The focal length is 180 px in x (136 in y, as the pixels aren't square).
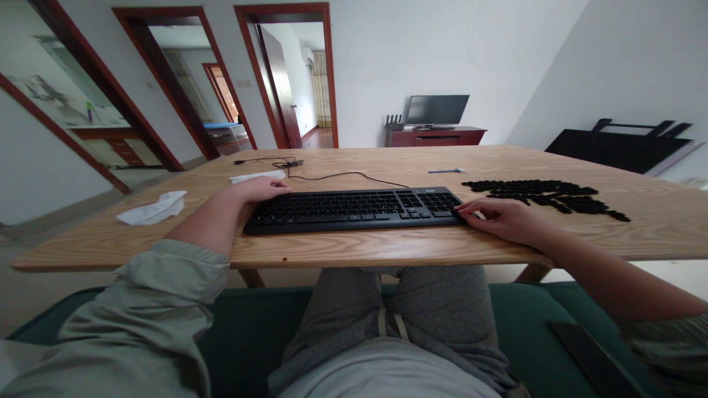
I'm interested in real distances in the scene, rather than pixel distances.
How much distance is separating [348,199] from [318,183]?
151 millimetres

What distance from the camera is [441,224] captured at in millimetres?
337

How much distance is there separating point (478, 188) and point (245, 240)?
0.535 metres

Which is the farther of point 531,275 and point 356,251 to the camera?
point 531,275

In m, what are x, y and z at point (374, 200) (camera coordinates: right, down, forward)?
(0.043, 0.005, 0.385)

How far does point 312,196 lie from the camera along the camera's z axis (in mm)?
399

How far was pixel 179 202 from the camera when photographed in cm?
40.8

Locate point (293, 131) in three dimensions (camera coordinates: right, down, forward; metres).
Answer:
(-1.001, -1.467, 2.894)

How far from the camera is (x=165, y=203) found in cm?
39.7

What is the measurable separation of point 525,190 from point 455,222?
0.264 m

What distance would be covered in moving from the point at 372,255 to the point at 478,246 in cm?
16.5

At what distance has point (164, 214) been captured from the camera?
36.4cm

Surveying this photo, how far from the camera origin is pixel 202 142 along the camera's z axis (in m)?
2.465

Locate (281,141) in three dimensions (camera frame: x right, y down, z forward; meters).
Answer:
(-1.099, -1.156, 2.670)

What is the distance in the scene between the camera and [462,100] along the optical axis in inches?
83.51

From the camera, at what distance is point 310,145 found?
180.05 inches

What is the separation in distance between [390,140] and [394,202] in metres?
2.173

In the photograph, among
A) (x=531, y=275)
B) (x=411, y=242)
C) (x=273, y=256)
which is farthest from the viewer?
(x=531, y=275)

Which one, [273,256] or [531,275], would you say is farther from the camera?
[531,275]

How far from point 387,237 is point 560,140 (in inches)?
106.69

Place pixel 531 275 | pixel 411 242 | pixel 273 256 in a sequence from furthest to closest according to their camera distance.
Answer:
pixel 531 275
pixel 411 242
pixel 273 256

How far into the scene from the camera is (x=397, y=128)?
90.36 inches
